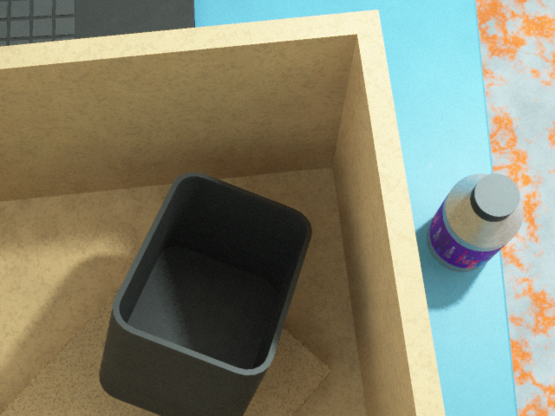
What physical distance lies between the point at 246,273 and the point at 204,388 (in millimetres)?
139

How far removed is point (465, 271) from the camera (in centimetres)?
63.5

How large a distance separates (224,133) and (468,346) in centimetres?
24.7

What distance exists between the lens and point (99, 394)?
1.904ft

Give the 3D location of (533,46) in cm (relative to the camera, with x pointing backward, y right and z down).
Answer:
(-142.9, 45.0, -28.4)

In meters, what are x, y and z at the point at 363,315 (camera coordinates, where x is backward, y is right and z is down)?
(-0.556, 0.059, 0.074)

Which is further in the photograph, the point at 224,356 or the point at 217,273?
the point at 217,273

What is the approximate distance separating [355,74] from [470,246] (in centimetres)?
16.5

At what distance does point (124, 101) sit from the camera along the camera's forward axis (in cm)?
50.2

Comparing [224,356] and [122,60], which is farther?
[224,356]

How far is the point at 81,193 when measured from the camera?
653 millimetres

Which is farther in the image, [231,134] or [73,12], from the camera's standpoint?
[73,12]

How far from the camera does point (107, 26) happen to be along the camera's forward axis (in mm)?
687

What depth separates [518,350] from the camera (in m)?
1.273

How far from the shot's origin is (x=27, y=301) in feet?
2.059

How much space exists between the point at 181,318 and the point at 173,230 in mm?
65

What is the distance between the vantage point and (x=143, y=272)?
1.758 feet

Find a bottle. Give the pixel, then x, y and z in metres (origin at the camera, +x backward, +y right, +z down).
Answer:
[475,221], at (-0.551, 0.134, 0.009)
